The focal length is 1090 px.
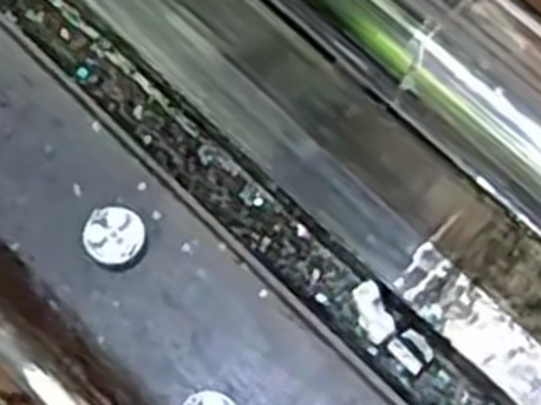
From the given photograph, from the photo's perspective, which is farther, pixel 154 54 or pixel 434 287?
pixel 154 54

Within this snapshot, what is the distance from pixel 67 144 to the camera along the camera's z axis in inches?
22.56

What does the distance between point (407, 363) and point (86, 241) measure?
0.559 ft

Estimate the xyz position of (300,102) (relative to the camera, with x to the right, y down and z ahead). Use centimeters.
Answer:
(1.6, -5.1, 56.2)

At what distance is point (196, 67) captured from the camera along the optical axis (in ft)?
1.899

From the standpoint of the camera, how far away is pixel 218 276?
0.543m

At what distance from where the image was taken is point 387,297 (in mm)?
522

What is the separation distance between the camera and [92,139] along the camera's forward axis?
57.5 cm

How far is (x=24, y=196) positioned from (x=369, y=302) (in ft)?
0.608

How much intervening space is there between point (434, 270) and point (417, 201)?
0.035 metres

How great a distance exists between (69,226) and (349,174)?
5.65 inches

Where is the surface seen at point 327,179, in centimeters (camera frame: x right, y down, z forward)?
(2.9, -1.1, 55.0)

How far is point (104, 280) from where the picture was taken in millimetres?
543

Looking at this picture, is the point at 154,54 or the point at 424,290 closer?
the point at 424,290

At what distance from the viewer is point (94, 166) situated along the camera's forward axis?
567mm

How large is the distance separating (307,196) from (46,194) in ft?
0.439

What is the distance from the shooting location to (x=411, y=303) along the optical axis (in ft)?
1.702

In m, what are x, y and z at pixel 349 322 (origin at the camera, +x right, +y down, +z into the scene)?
(0.038, 0.059, 0.529)

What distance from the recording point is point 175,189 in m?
0.562

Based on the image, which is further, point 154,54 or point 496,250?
point 154,54

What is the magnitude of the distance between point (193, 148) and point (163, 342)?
0.344 ft
